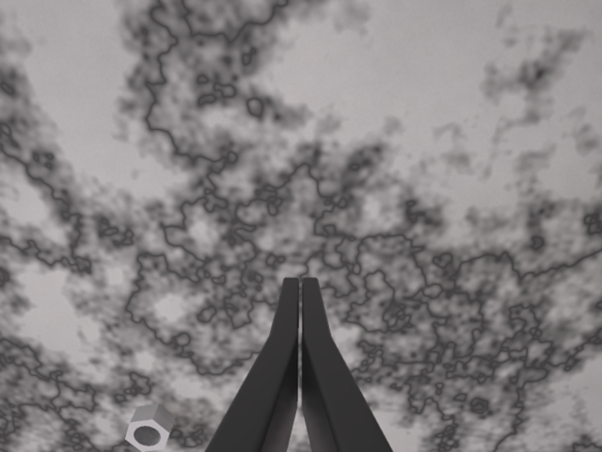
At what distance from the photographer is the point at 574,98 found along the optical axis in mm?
125

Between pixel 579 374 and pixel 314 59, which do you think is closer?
pixel 314 59

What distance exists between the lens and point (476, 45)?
0.119 meters

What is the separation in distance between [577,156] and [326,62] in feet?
0.280

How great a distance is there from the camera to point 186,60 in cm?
12.1

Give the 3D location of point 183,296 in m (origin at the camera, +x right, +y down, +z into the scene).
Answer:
(-0.043, 0.026, 0.150)

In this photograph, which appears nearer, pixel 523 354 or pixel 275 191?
pixel 275 191

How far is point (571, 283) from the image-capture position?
0.147 metres

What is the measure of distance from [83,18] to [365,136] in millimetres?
89

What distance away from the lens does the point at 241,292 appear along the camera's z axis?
0.149 metres

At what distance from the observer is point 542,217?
13.8cm

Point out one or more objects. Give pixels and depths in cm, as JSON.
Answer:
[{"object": "nut", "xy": [149, 434], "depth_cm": 17.0}]

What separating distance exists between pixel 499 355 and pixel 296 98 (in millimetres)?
123

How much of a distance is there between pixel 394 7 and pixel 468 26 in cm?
2.2

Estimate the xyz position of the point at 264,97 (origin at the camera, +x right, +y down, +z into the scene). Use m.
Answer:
(-0.011, -0.039, 0.125)

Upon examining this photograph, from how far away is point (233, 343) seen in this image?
0.516ft

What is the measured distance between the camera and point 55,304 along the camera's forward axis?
0.497 feet

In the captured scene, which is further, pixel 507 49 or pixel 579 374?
pixel 579 374
